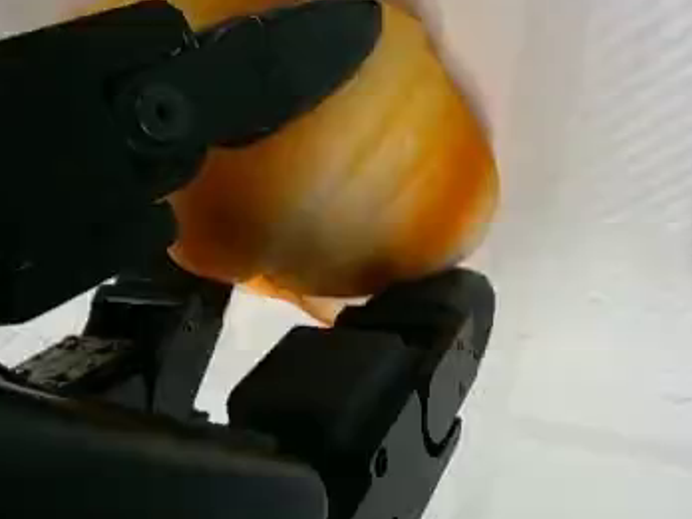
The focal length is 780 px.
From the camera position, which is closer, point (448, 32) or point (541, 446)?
point (448, 32)

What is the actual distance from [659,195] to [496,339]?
67 millimetres

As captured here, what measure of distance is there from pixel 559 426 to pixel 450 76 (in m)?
0.13

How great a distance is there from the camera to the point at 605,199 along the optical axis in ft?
0.58

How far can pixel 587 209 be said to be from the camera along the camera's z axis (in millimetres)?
182

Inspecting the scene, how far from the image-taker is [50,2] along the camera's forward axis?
17.3cm

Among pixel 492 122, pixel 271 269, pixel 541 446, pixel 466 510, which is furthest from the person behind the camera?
pixel 466 510

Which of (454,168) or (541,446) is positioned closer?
(454,168)

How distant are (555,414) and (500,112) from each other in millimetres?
116

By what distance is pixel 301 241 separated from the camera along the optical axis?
14.0 centimetres

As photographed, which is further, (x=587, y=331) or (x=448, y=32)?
(x=587, y=331)

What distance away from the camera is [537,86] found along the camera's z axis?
0.530 ft

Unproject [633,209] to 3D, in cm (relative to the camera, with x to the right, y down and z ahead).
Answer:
(6.5, -1.1, 17.9)

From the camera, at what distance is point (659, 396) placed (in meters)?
0.23

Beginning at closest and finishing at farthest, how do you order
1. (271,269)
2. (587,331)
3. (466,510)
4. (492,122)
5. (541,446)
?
(271,269)
(492,122)
(587,331)
(541,446)
(466,510)

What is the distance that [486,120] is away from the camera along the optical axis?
0.557ft

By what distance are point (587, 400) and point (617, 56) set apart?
11.8 cm

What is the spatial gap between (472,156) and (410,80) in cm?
2.2

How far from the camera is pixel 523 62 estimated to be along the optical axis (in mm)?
158

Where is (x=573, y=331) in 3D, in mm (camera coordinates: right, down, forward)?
(62, 20, 214)

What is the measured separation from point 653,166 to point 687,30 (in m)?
0.03

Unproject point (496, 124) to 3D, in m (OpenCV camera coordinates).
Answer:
(0.032, -0.029, 0.170)

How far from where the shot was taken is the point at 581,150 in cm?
17.0
